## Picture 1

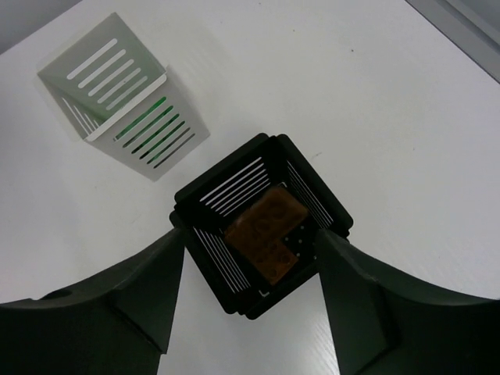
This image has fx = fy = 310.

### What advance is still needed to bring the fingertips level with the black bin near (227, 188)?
6.0 centimeters.

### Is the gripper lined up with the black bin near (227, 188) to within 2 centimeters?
Nope.

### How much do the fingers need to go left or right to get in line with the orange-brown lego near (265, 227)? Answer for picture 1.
1.2 centimeters right.

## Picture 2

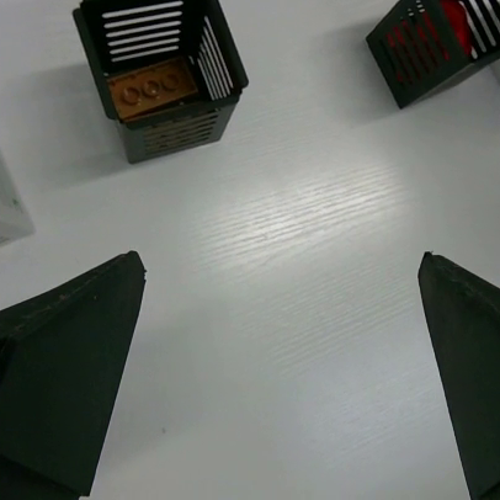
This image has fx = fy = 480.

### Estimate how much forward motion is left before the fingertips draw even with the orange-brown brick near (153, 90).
22.7 centimeters.

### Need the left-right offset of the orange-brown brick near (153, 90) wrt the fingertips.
10.6 centimeters left.

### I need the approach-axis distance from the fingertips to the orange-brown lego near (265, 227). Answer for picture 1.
6.9 centimeters.

